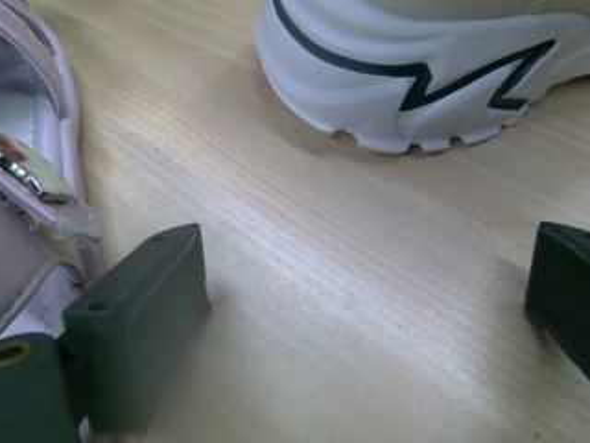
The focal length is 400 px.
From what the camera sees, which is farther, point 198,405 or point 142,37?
point 142,37

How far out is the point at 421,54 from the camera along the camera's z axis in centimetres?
9.6

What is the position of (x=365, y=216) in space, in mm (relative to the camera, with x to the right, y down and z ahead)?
(20, -1, 113)

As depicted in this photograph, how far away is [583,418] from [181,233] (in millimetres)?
98

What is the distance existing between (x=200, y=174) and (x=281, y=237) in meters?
0.03

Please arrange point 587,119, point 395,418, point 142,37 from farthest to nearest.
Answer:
point 142,37, point 587,119, point 395,418

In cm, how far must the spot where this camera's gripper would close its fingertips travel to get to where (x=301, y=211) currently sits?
2.0

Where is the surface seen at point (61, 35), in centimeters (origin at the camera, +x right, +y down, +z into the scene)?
(-8.9, -7.1, 16.2)

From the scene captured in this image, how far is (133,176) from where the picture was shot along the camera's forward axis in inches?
5.03

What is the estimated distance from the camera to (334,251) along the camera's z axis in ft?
0.36

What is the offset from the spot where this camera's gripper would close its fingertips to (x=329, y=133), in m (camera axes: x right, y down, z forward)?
(-0.008, -0.034, 0.016)

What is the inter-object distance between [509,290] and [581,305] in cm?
3.0

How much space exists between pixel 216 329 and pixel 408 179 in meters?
0.07

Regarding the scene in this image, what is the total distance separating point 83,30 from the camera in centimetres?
16.2

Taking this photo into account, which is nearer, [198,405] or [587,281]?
[587,281]

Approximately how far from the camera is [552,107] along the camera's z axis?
124 millimetres

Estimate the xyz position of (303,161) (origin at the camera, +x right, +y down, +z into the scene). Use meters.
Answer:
(0.003, -0.018, 0.124)

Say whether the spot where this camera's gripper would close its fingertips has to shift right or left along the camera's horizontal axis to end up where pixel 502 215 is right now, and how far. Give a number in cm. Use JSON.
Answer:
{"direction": "right", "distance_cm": 4.0}

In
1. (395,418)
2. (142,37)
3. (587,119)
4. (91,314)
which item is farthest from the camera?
(142,37)

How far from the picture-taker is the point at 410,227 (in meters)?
0.11

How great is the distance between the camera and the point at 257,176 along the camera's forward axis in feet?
0.40

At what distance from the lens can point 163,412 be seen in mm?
96

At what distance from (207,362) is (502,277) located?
0.257ft

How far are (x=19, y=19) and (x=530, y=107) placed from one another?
15.9cm

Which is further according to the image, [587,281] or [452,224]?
[452,224]

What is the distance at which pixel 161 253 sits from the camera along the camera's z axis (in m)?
0.08

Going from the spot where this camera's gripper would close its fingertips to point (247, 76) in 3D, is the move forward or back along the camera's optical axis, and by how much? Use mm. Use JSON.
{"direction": "forward", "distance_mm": 32}
